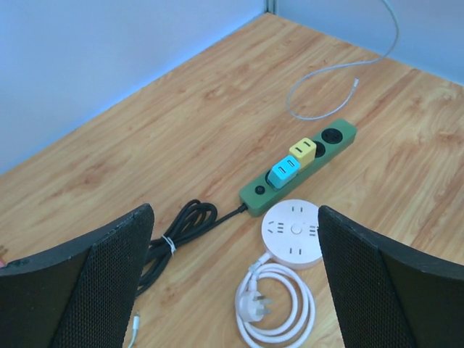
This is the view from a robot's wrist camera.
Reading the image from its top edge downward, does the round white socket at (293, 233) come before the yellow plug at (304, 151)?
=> no
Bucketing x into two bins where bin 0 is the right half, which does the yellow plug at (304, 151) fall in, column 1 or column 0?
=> column 0
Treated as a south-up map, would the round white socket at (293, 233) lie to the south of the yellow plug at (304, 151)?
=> no
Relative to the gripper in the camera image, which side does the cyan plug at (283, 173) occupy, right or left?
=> right
